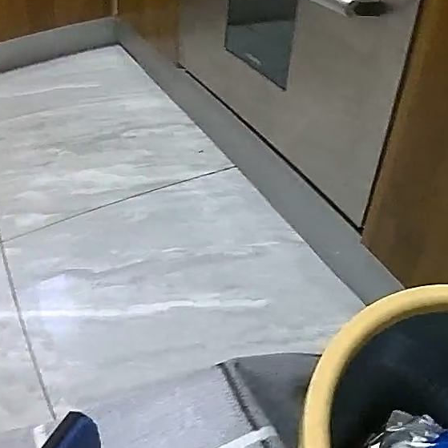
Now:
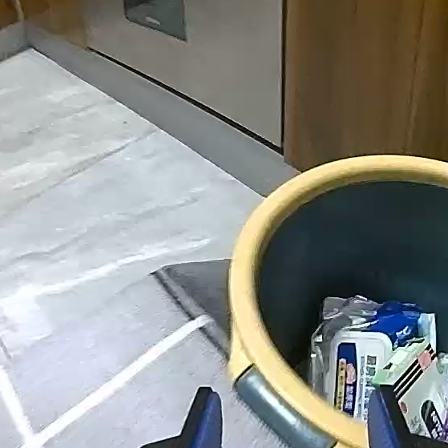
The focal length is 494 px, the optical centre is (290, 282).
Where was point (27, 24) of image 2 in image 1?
[119, 20]
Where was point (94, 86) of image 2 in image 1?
[176, 103]
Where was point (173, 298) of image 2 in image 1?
[239, 401]
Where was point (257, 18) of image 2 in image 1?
[368, 91]
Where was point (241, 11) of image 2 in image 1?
[352, 80]
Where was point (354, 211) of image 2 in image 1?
[434, 337]
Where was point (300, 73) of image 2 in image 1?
[400, 161]
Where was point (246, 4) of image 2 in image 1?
[359, 74]
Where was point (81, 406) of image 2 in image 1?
out of view
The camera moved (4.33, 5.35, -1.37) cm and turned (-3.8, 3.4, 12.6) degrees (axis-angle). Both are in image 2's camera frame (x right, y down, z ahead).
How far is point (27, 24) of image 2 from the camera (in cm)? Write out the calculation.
Same point in image 1: (119, 20)
Lens distortion: too large to triangulate
Depth ≈ 113.4 cm
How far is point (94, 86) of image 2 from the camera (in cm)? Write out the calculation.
Same point in image 1: (176, 103)
Lens distortion: too large to triangulate
Depth ≈ 100.9 cm
